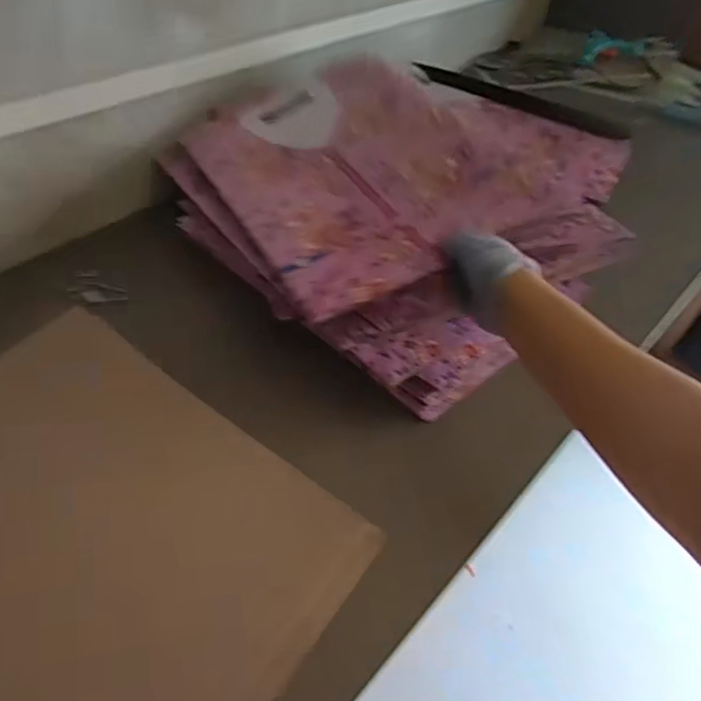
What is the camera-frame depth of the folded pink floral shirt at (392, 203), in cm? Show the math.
Edge pixels: (282, 294), (629, 143)
True size parallel to the image plane ≈ 43.1 cm
Size in the image = √((629 − 282)² + (294 − 143)²) = 378 px
Focal length ≈ 550 px
Depth = focal length × true size / size in the image = 550 × 43.1 / 378 = 62.7 cm
